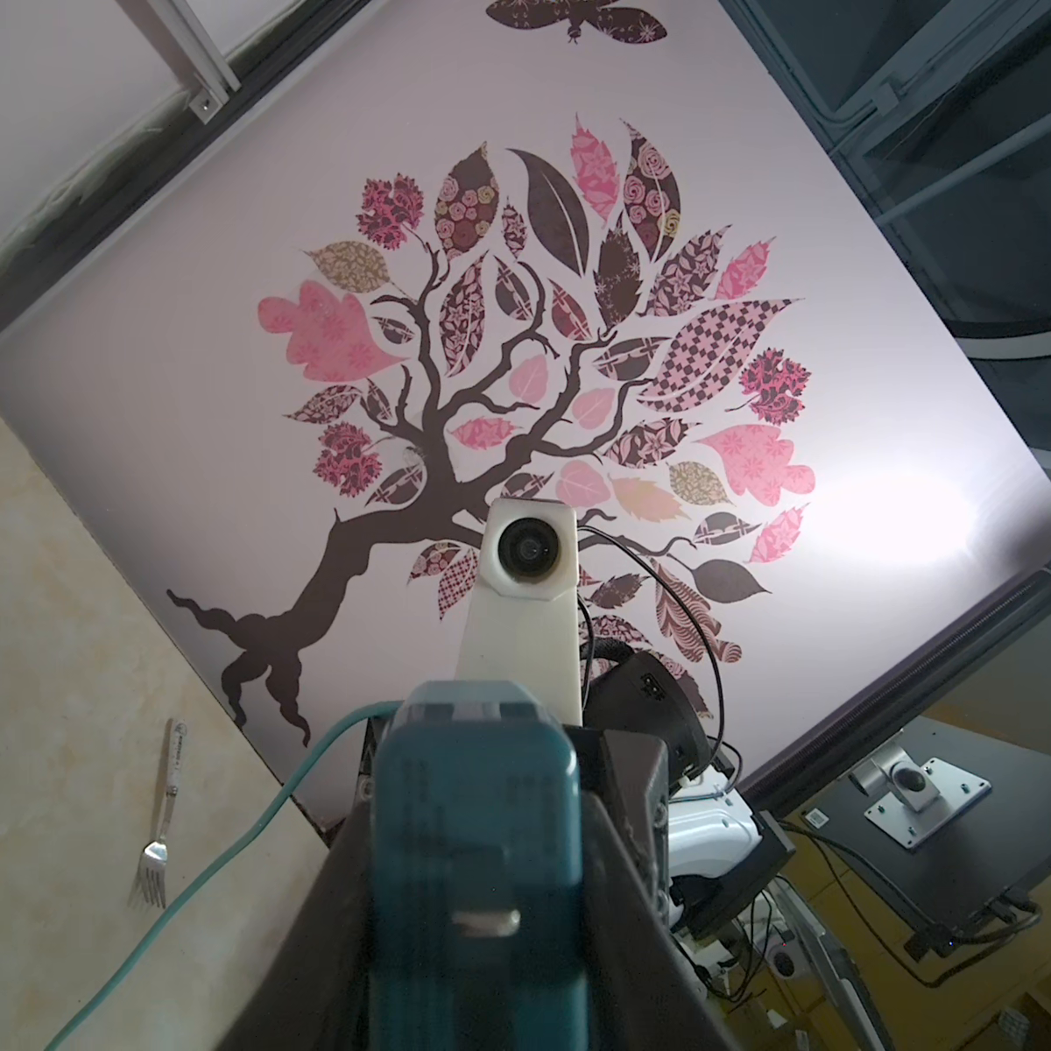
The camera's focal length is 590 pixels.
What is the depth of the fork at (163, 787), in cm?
51.0
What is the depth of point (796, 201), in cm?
70.1
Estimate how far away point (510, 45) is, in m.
0.70
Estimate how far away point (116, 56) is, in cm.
60.7
